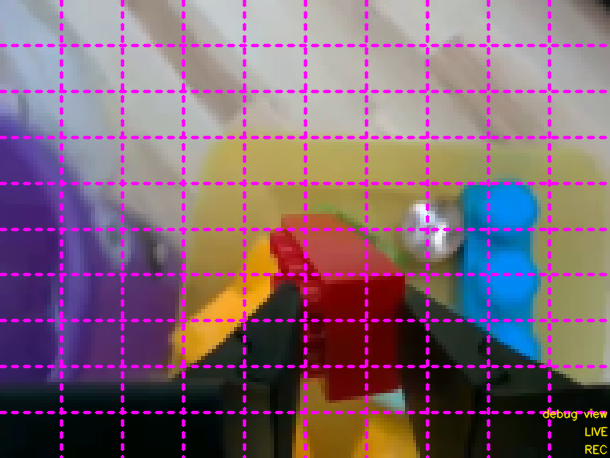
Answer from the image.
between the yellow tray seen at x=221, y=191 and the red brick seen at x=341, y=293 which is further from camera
yellow tray
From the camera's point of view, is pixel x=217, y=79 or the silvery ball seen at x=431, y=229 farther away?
pixel x=217, y=79
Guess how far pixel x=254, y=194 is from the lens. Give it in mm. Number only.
235
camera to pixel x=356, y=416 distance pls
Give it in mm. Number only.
235
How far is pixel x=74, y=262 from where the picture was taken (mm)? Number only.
142
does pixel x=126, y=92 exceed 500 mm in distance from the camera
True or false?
false
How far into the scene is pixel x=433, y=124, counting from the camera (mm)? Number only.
258
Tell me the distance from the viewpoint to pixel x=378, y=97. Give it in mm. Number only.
268
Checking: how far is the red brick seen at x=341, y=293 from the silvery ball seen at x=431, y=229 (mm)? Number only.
128
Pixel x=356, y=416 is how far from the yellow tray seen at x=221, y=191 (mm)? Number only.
147
